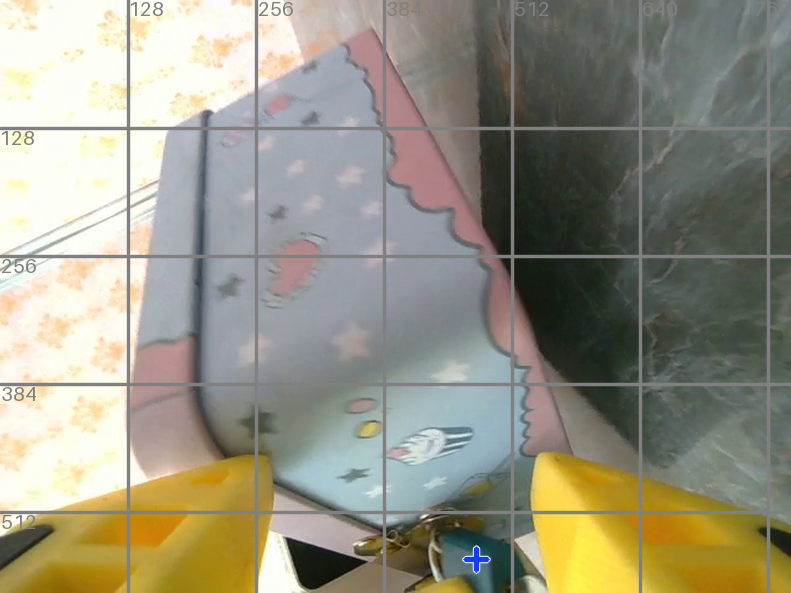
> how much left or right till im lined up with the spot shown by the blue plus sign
right 19 millimetres
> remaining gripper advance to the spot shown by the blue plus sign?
12 millimetres
